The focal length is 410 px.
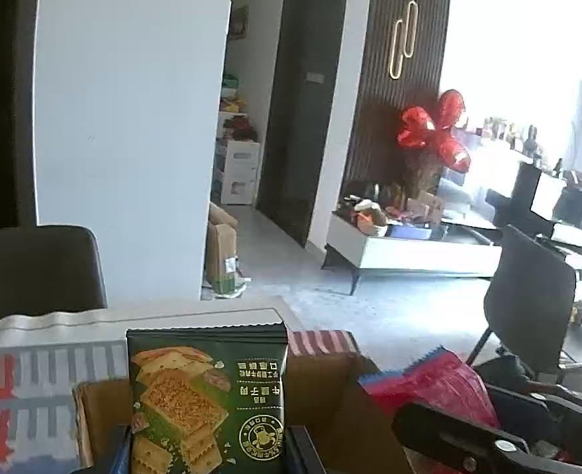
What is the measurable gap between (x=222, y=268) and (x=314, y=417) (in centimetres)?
126.8

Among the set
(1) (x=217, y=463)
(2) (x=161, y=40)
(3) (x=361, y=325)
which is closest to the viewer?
(1) (x=217, y=463)

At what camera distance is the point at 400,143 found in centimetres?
257.2

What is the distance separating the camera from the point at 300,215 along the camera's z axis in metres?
3.185

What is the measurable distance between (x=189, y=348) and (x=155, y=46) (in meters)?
1.273

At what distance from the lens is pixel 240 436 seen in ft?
0.328

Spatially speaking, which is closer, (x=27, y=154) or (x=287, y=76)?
(x=27, y=154)

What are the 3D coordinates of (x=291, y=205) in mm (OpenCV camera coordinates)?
(4, -262, 3356)

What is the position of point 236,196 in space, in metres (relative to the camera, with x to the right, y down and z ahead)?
(-0.484, -0.374, 3.713)

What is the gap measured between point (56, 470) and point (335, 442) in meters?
0.278

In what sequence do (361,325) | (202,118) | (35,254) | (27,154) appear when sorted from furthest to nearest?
(361,325)
(202,118)
(27,154)
(35,254)

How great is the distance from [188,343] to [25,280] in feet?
1.903

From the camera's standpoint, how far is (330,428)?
1.178 feet

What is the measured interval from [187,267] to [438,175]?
194.0 cm

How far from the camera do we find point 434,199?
2652 millimetres

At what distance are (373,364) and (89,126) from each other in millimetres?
1154

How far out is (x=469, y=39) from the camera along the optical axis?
2590 millimetres

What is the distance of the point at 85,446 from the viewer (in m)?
0.197

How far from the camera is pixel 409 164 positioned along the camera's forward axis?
2.684m

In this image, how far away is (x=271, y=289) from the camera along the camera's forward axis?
2.338 meters

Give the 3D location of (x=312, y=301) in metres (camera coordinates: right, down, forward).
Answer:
(0.126, 0.359, 2.295)

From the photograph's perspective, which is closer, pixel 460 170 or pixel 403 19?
pixel 403 19

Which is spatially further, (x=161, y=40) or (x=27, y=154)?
(x=161, y=40)
